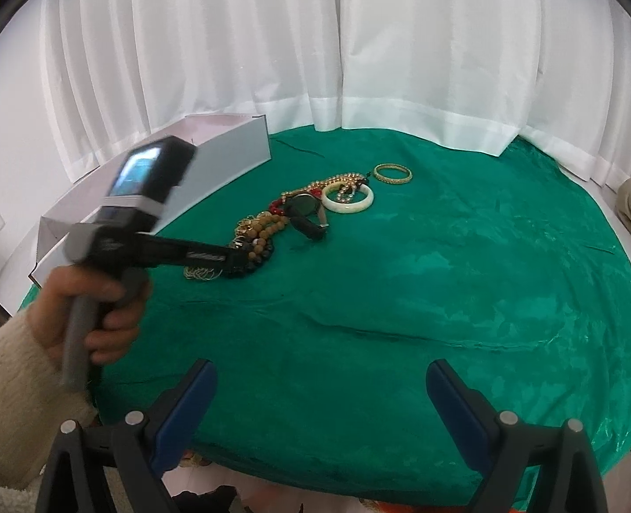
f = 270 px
(1) i need the depth for the point at (451, 481)
Solution: about 13.1 cm
(2) Which is further off, the point at (341, 451) or the point at (419, 173)?
Solution: the point at (419, 173)
(3) I'd like the distance from the camera to the point at (132, 113).
Solution: about 68.9 cm
(4) What distance separates the point at (451, 481) from the point at (360, 427)?
Solution: about 9.1 cm
(5) Estimate how far from the lens the point at (360, 283) is.
Solution: about 27.6 cm
(6) What's the depth of the point at (149, 161) in this frame?
Solution: about 17.2 cm
(7) Is the point at (360, 427) less than 10 cm away from where the picture was taken? (Y/N)
Solution: N
(8) How far does the point at (341, 451) sit from the point at (149, 161)?
Solution: about 26.7 cm
